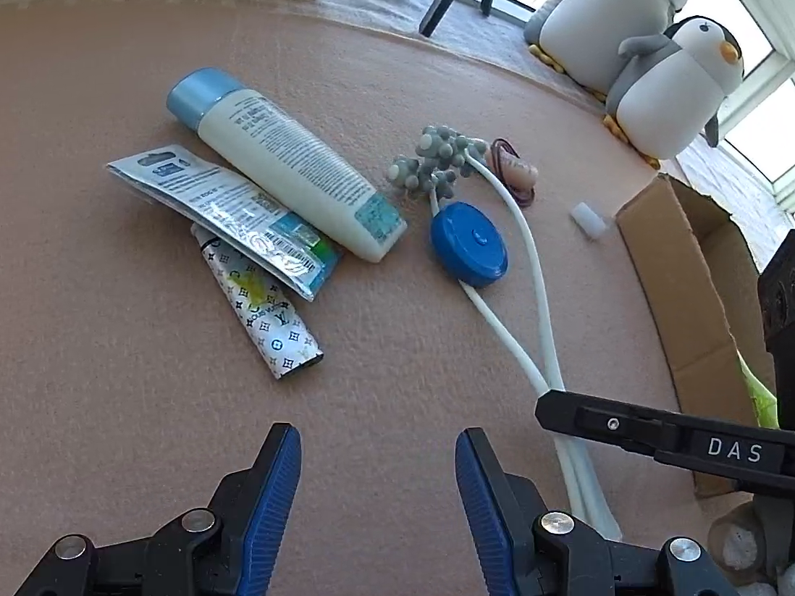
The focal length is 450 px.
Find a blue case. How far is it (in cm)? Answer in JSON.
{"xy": [468, 245], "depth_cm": 23.8}
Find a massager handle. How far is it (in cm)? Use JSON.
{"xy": [541, 300], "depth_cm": 24.9}
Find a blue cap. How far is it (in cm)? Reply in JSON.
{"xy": [202, 98], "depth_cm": 19.4}
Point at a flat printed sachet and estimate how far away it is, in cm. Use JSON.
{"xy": [224, 208], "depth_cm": 17.7}
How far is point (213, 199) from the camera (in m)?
0.177
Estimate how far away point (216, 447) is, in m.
0.158
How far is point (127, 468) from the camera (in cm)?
14.0
